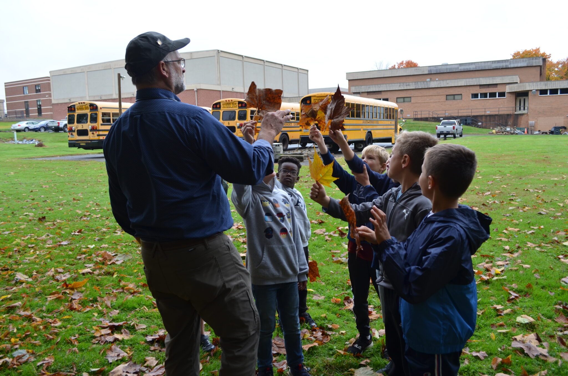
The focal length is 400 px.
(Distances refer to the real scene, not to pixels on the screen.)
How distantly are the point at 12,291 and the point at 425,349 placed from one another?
188 inches

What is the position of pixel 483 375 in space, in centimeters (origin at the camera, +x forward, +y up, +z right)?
(309, -144, 153)

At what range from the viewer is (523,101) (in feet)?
167

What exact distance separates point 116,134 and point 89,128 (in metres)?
23.6

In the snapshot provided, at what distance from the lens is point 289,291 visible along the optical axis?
9.80 feet

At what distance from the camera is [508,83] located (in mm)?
51344

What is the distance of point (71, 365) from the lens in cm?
332

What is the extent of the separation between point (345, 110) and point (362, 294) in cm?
169

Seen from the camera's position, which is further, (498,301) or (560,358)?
(498,301)

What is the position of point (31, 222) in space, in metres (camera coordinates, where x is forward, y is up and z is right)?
(7.84, -0.67, -4.92)

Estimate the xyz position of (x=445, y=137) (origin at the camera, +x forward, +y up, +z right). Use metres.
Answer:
(33.88, 4.27, 13.61)

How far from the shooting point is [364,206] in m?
2.87

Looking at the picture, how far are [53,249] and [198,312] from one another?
5191 mm

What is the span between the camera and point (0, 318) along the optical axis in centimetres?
403

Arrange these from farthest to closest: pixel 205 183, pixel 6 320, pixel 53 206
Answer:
pixel 53 206 → pixel 6 320 → pixel 205 183

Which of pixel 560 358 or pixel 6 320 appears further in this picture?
pixel 6 320

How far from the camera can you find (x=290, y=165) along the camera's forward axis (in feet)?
11.2

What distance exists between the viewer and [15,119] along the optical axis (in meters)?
73.5

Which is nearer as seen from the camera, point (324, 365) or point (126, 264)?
point (324, 365)

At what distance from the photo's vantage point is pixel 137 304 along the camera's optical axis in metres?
4.43

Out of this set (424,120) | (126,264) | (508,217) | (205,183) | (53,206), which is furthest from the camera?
(424,120)

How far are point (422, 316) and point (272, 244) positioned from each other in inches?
49.3

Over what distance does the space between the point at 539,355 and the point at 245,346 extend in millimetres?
2638
